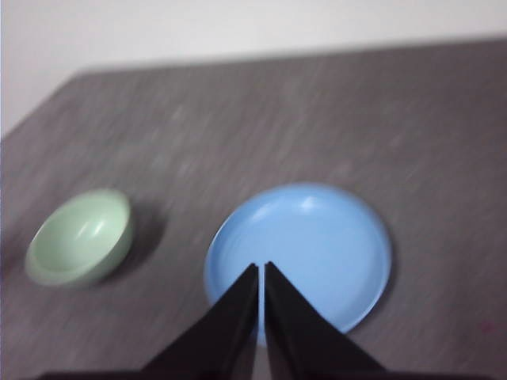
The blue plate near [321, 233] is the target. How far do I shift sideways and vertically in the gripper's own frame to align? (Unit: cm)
7.3 centimeters right, 13.2 centimeters down
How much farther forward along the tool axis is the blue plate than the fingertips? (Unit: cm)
27.4 centimeters
